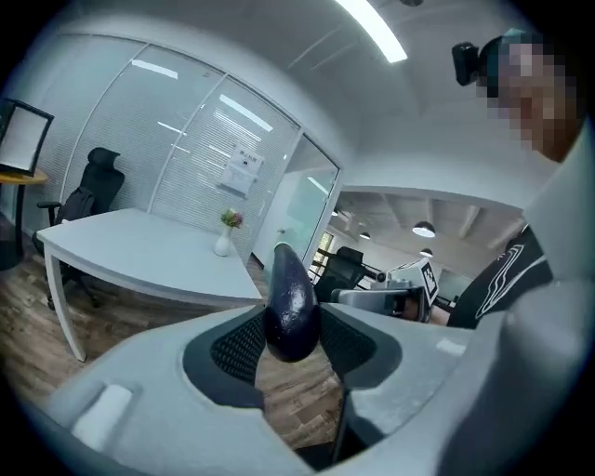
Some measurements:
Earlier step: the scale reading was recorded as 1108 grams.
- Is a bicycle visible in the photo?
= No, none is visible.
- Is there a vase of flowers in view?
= Yes, a white vase of flowers is in view.
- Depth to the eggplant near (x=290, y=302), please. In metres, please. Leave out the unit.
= 0.10
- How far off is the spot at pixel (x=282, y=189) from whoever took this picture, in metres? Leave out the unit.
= 2.73
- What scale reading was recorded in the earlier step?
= The recorded scale reading was 1108 grams.
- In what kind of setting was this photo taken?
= The photo was taken in an office with glass partitions and a wood-look floor.
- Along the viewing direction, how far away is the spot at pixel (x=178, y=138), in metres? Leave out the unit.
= 0.90
